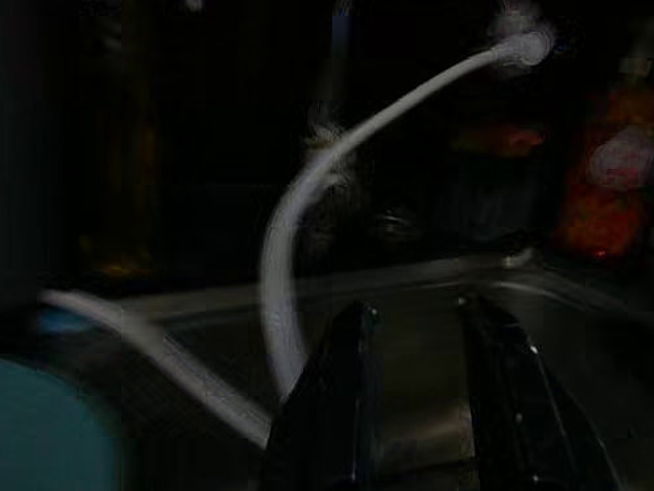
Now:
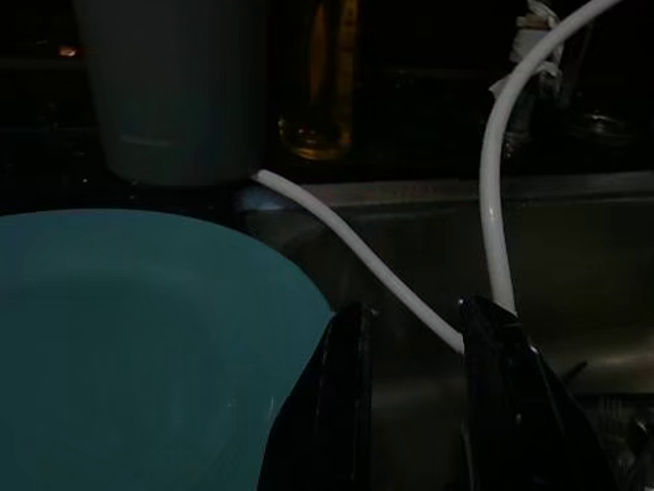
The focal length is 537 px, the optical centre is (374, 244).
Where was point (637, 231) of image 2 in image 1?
[429, 313]
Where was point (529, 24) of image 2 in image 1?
[315, 143]
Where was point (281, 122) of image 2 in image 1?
[83, 242]
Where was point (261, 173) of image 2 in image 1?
[53, 296]
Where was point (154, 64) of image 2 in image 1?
out of view
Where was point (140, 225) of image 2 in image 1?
out of view
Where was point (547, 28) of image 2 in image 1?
[329, 147]
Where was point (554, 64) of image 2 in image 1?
[342, 176]
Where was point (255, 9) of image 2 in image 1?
[43, 142]
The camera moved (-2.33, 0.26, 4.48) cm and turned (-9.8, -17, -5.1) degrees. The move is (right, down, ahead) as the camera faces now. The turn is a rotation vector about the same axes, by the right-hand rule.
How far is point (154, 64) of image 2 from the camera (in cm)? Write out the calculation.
Same point in image 1: out of view, so can't triangulate
Depth ~ 30.2 cm
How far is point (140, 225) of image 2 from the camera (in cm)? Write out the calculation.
Same point in image 1: out of view, so can't triangulate
Depth ~ 25.6 cm
